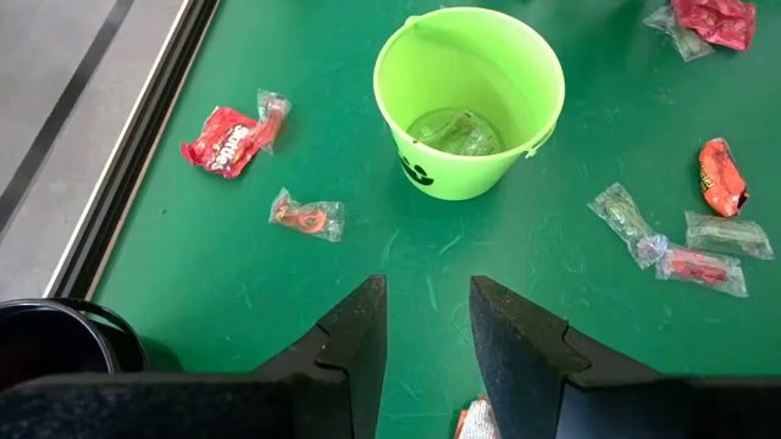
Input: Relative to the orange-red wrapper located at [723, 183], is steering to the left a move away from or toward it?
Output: away from
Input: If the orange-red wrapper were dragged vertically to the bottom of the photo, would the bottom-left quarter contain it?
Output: no
